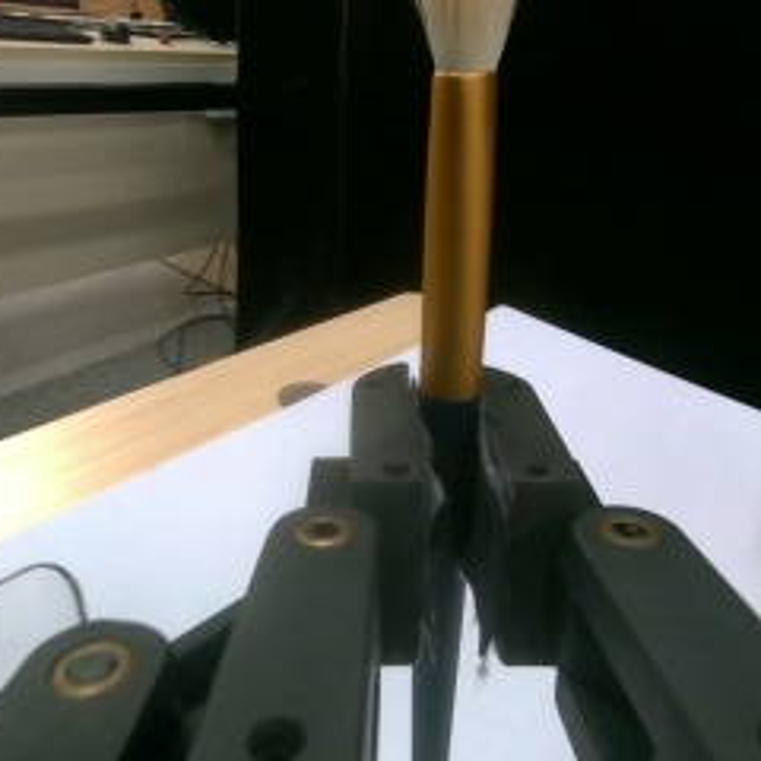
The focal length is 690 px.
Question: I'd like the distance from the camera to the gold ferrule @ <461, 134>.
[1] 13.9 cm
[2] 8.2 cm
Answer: 2

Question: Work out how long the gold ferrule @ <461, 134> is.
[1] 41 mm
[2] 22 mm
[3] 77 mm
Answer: 1

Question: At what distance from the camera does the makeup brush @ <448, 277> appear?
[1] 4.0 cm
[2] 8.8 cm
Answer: 2

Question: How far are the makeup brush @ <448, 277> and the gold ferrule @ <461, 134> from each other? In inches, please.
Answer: 0.7 in

